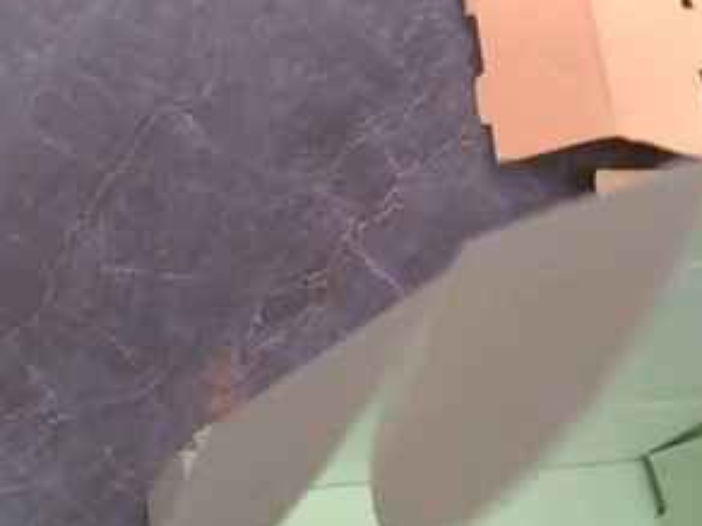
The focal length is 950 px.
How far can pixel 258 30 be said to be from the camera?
293 millimetres

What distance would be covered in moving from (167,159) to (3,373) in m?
0.075

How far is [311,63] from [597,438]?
0.140m

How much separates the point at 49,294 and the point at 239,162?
2.69 inches

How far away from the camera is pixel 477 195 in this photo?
0.298m

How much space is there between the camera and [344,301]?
0.261m

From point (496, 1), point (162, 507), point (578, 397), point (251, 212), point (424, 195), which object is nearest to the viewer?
point (578, 397)

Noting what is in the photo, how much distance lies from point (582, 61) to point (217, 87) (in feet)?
0.384

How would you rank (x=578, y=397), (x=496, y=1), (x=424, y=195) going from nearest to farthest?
1. (x=578, y=397)
2. (x=424, y=195)
3. (x=496, y=1)

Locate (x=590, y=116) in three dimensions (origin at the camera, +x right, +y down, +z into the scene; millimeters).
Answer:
(74, -46, 296)

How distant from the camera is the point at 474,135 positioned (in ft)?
1.014

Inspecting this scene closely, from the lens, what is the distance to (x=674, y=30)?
1.069 ft

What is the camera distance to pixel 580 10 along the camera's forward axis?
12.21 inches

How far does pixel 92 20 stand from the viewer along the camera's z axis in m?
0.269

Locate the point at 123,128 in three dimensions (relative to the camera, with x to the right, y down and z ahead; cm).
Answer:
(-6.3, -3.7, 25.7)

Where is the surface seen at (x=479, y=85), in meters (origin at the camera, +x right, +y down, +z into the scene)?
(0.043, -0.060, 0.318)

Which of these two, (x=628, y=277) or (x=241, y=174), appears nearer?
(x=628, y=277)

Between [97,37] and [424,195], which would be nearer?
[97,37]

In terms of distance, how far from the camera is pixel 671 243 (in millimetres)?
72

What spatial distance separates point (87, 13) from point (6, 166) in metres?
0.059

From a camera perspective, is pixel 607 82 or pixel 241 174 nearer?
pixel 241 174

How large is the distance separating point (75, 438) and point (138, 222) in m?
0.060

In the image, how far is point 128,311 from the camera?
0.767ft
